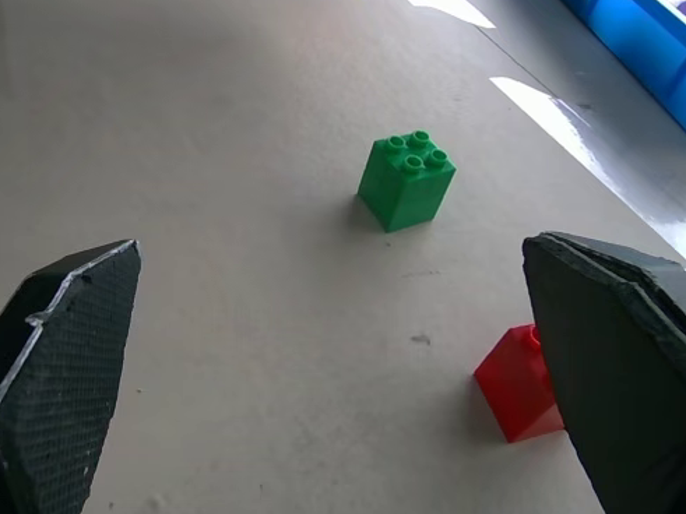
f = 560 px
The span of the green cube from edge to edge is 4.5 centimeters.
